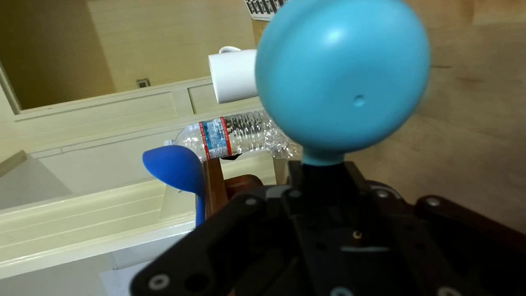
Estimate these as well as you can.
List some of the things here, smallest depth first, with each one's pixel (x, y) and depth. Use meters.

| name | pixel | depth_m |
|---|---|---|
| blue spoon | [178, 167] | 0.324 |
| clear plastic water bottle | [224, 136] | 0.486 |
| white mug | [232, 70] | 0.486 |

